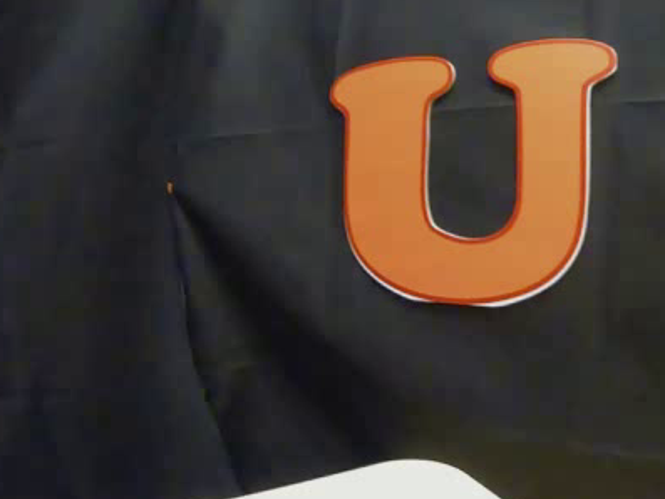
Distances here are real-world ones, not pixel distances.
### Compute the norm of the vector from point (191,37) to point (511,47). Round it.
Around 53 cm

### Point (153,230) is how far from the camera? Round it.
Around 75 cm

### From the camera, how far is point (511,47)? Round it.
Around 46 cm

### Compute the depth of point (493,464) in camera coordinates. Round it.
Around 48 cm

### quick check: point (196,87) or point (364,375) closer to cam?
Point (364,375)

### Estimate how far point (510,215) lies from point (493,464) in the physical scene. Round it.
Around 29 cm

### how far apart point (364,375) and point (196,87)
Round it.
Around 52 cm

